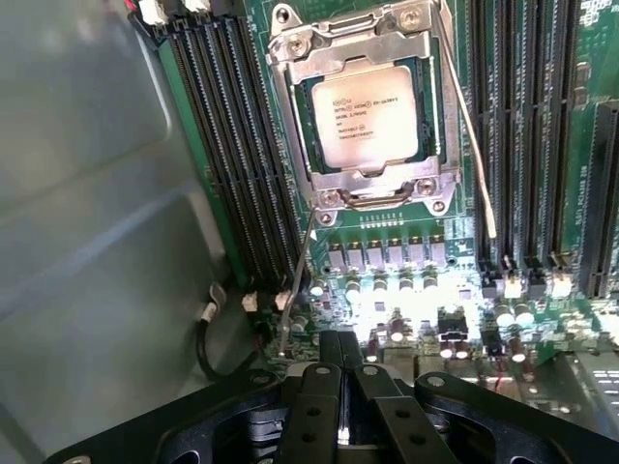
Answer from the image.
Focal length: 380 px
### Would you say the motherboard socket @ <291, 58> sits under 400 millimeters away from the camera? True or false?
True

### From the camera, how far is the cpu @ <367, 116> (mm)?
166

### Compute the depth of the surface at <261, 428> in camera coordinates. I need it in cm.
9.6

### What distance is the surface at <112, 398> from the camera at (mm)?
143

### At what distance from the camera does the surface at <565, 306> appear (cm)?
19.7

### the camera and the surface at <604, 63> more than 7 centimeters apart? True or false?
True

